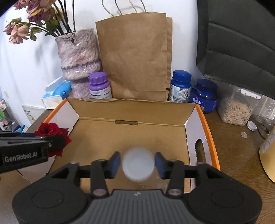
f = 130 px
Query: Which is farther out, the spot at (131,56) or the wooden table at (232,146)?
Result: I think the spot at (131,56).
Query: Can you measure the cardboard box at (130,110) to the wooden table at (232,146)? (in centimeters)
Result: approx 26.6 cm
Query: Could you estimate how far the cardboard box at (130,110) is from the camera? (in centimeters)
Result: That's 29.5 cm.
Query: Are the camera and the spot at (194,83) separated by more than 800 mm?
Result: no
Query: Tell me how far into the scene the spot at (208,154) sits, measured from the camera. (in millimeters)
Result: About 174 mm.
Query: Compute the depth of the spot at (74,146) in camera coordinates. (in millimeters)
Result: The camera is 267 mm from the spot at (74,146).
